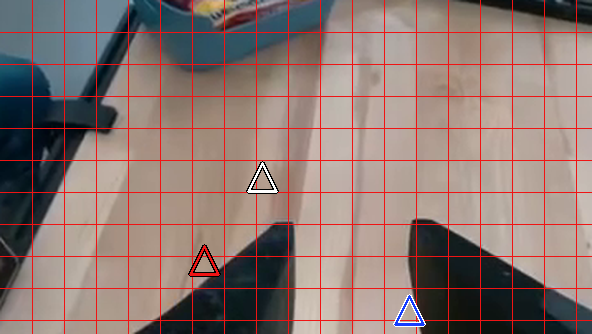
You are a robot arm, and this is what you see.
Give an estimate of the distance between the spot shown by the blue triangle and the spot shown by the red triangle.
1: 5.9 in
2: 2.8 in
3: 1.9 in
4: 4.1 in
1: 5.9 in
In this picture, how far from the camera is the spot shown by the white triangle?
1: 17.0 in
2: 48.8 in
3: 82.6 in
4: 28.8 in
1: 17.0 in
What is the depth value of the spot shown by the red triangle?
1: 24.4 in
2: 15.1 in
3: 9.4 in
2: 15.1 in
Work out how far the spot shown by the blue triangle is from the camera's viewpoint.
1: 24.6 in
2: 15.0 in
2: 15.0 in
